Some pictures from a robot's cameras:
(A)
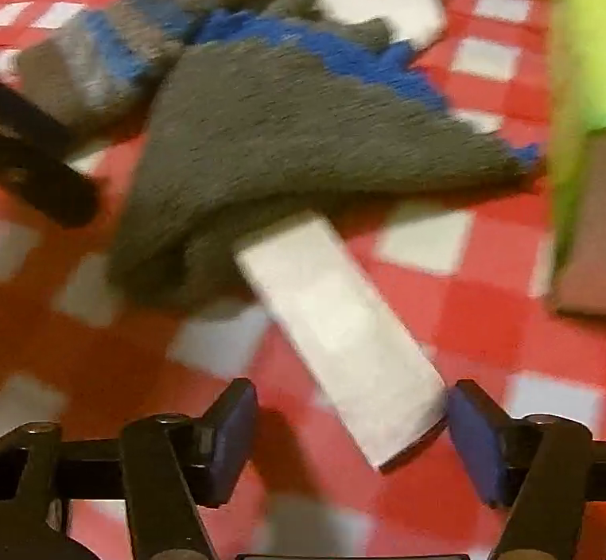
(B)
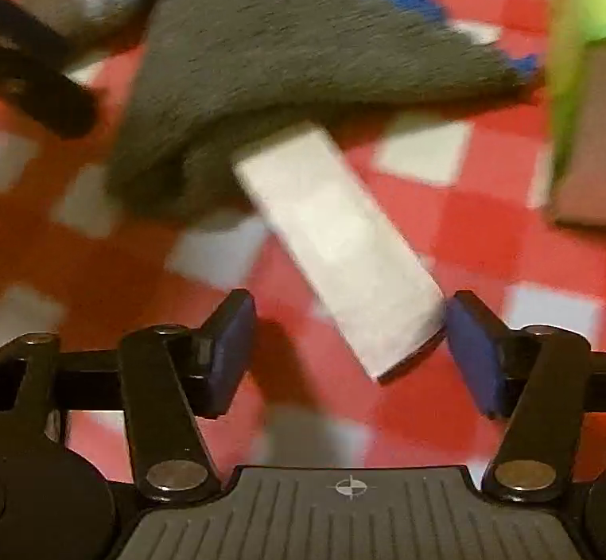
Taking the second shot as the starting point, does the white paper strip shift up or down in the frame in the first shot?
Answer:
Down
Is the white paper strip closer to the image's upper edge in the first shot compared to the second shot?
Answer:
No
